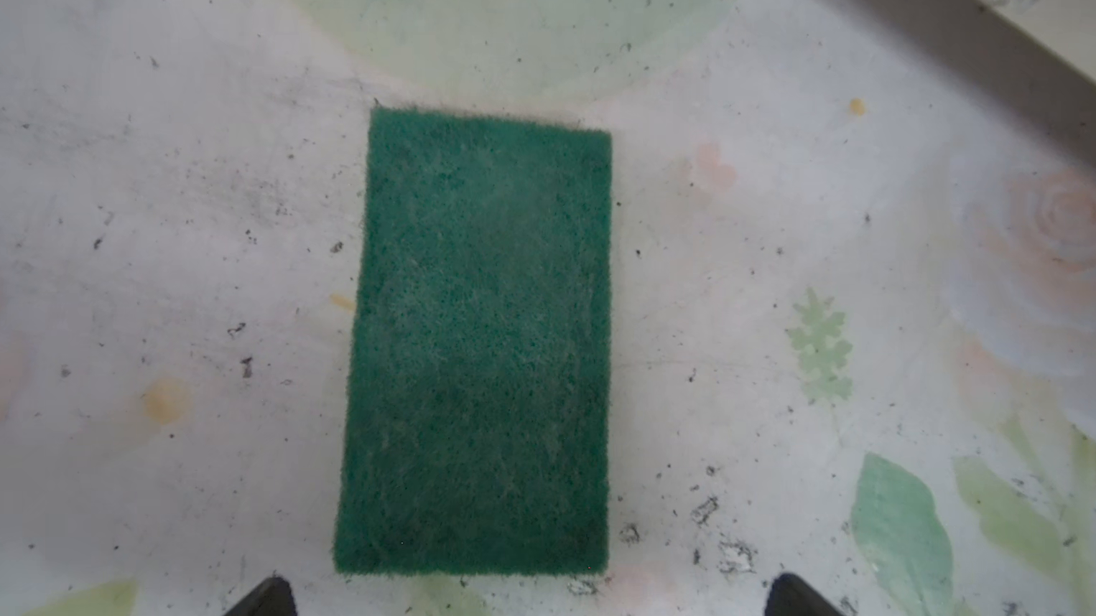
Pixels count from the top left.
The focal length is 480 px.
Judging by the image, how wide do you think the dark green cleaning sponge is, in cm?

6.8

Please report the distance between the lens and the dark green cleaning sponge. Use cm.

12.5

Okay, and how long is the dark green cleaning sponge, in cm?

11.4

